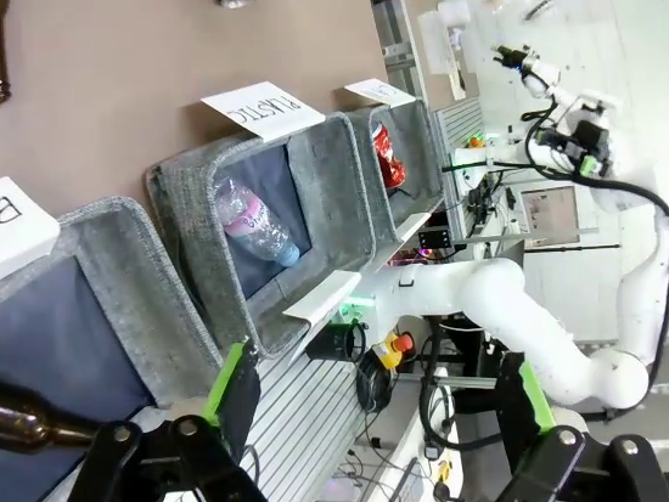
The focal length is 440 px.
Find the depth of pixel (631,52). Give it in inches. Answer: ~91.5 in
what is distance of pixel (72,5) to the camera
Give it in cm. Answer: ~33.8 cm
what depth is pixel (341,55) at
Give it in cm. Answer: ~78.2 cm
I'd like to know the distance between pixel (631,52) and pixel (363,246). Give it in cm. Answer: ~293.1 cm
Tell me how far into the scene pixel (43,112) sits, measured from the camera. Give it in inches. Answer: ~12.9 in
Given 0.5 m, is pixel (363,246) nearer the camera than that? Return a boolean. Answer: False
